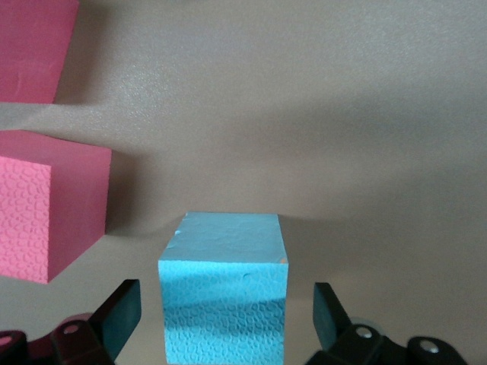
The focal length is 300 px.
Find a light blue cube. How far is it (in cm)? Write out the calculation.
Location: (225, 285)
Edge pixels: (161, 288), (286, 288)
Size in pixels = 286 - 161 = 125 px
Physical size ≈ 5.6 cm
Distance = focal length · physical size / size in pixels = 300 · 5.6 / 125 = 13.4 cm
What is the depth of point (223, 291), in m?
0.133
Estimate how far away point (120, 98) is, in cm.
17.4
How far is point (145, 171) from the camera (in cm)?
18.4
